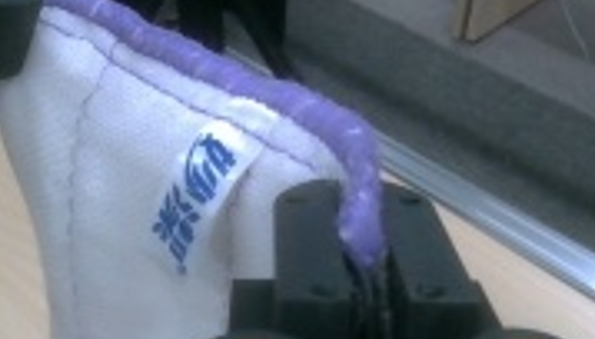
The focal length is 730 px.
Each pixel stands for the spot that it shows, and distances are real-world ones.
Report the point-to-point distance between the point at [513, 101] and the point at [450, 290].
=> 170.2 centimetres
What distance is the point at [360, 81] from the camera at?
=> 175.5 centimetres
What's the camera depth reading for the point at [330, 44]?
=> 187.8 centimetres
